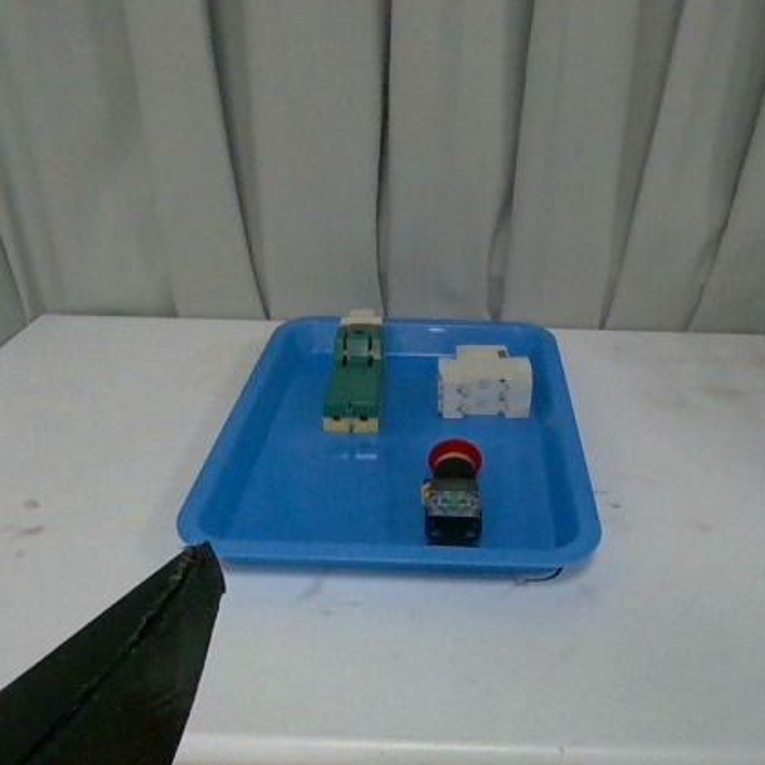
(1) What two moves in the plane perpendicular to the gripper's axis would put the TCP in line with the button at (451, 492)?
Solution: Right by 0.1 centimetres; down by 21.8 centimetres.
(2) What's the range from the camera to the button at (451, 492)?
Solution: 47.1 centimetres.
